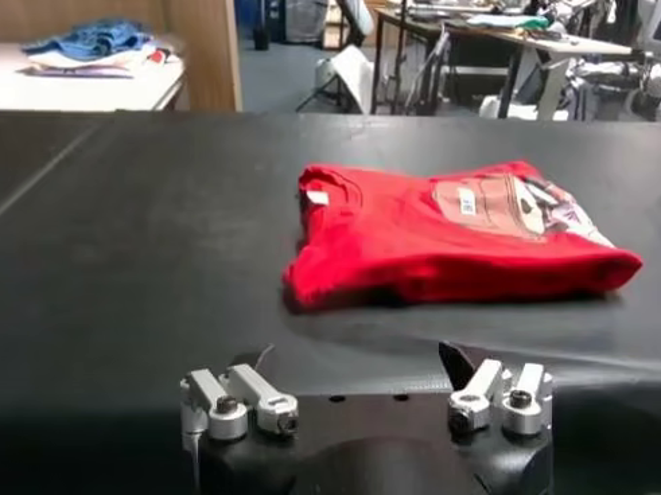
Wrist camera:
Looking through the camera, point (485, 244) is about 354 millimeters away.
The depth at the T-shirt seen at (451, 234) is 365 millimeters.
Of point (213, 279) and point (602, 46), the shallower in depth is point (213, 279).
Along the camera's viewing axis, point (560, 41) is 1654 millimeters out.
The straight-line distance between the T-shirt seen at (451, 234) and point (213, 279) is 198 millimeters.
The distance separating point (602, 46) and point (622, 463) is roughly 1851 millimeters.
